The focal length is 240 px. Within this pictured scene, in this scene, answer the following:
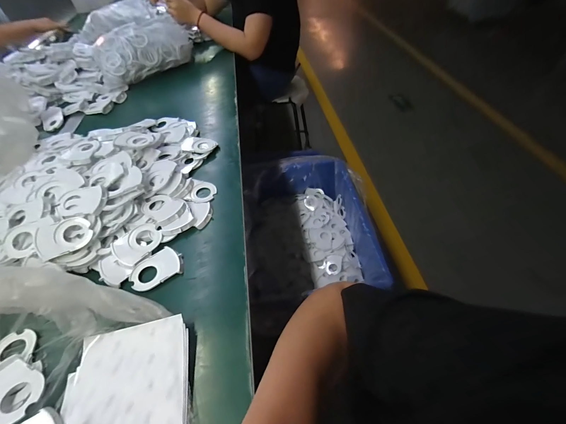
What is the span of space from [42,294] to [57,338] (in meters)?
0.071

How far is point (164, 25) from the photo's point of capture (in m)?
0.786

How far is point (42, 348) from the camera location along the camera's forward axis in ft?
1.097

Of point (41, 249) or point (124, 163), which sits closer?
point (41, 249)

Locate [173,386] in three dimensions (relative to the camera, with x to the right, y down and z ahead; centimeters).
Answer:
(-13.3, 21.2, 29.5)

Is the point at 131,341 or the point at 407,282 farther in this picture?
the point at 407,282

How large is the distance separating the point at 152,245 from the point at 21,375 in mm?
214

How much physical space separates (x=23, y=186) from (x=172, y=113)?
2.026 feet

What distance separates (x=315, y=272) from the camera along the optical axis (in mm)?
820

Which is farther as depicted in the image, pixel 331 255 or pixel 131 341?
pixel 331 255

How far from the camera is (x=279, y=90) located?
1.335 metres

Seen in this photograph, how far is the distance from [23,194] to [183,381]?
443 millimetres

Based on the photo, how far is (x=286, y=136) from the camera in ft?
4.777

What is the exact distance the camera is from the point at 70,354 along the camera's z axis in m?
0.317

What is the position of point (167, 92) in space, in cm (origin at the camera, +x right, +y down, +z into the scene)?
(-43.0, -44.7, 91.1)

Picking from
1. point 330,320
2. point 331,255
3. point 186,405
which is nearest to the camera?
point 330,320

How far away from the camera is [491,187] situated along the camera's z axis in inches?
45.38

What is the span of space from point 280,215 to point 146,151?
0.556 m

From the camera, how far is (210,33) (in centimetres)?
91.8

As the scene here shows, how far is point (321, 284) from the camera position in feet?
2.572

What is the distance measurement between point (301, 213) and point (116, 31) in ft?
2.735

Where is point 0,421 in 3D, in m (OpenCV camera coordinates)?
(-0.324, 0.241, 0.280)

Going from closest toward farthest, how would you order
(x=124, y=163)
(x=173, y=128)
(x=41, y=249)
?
(x=41, y=249), (x=124, y=163), (x=173, y=128)
